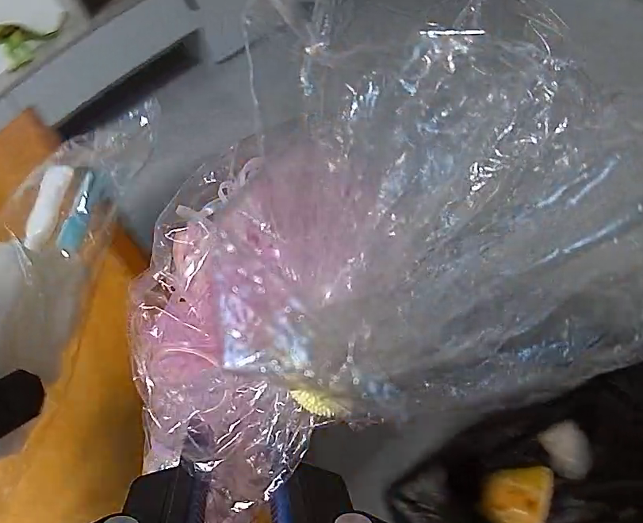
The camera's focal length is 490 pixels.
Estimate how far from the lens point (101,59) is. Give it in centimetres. It's about 127.2 cm away.
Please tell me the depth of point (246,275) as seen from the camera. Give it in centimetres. The depth is 11.9 cm.
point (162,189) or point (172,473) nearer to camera Pretty sure it's point (172,473).
